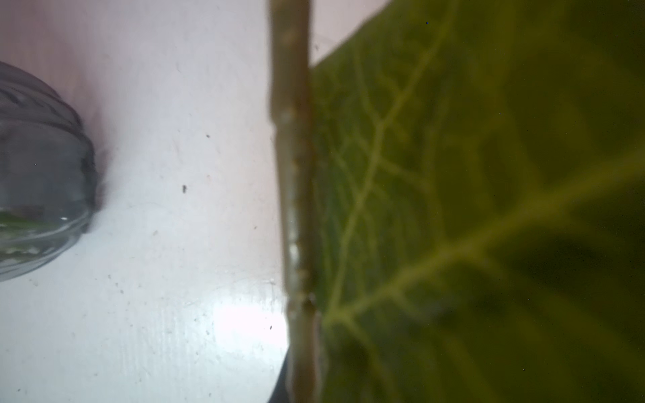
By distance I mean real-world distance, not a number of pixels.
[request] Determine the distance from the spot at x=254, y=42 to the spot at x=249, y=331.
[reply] 5.3 inches
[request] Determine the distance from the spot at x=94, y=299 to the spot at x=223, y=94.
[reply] 5.5 inches
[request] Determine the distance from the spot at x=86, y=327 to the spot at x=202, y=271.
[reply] 3.6 inches
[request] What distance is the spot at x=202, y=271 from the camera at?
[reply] 4.7 inches
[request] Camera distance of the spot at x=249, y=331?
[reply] 4.7 inches
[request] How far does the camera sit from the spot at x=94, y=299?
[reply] 5.4 inches
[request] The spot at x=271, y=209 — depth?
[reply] 4.3 inches
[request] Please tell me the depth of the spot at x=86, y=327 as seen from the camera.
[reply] 5.5 inches
